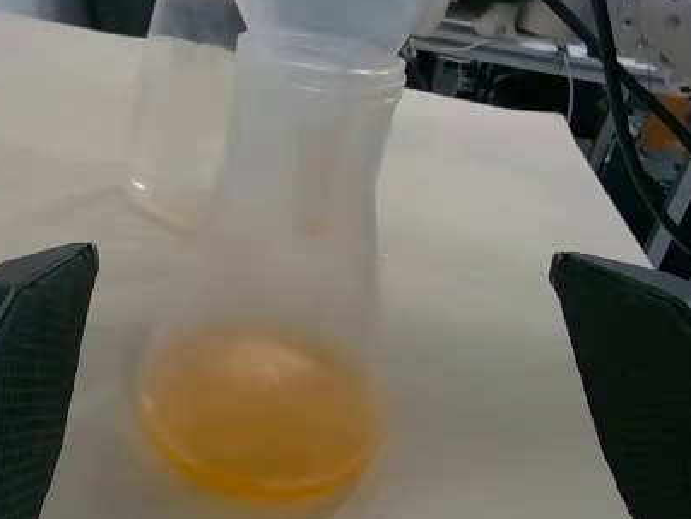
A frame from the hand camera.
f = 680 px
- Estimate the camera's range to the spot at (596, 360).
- 92 millimetres
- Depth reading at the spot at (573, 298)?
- 100 millimetres
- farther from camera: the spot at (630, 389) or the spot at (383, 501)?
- The spot at (383, 501)
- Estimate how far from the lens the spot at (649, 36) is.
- 300 millimetres
